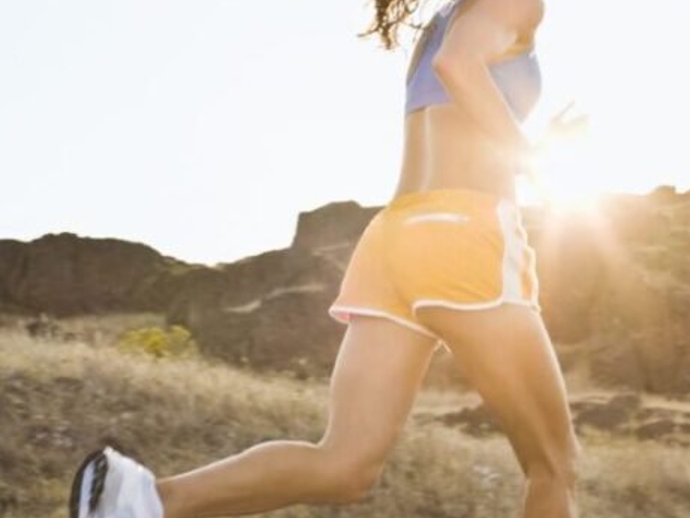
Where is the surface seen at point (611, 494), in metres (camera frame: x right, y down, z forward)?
(2.64, 2.34, 12.46)

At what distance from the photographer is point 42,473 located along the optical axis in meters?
9.03

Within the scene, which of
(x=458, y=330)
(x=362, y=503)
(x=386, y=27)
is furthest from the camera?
(x=362, y=503)

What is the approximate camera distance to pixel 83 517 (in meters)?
3.00

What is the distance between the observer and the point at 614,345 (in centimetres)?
7584

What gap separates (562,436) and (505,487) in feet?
27.2

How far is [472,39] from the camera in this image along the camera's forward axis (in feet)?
10.2

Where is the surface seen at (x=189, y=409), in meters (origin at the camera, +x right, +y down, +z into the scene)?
(-1.37, 1.34, 11.58)

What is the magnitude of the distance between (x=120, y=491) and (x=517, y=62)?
144 centimetres

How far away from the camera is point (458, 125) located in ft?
10.5

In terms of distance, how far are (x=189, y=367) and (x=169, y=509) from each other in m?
10.5

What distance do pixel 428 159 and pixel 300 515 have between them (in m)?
6.03

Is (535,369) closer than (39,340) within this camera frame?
Yes

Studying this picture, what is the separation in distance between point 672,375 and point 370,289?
7301 cm

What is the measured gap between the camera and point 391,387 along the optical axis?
3.21 m

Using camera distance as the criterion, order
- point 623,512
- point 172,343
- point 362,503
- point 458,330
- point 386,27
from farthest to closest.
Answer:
point 172,343
point 623,512
point 362,503
point 386,27
point 458,330

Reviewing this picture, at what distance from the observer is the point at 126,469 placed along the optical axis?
3.01 m

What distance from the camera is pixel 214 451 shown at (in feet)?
35.6

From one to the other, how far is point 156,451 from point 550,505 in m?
7.63

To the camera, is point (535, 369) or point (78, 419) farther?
point (78, 419)

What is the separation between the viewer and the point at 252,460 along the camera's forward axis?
3.12 meters

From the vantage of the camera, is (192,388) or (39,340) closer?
(192,388)

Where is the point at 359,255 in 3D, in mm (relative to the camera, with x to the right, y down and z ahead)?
(40, -10, 3308)
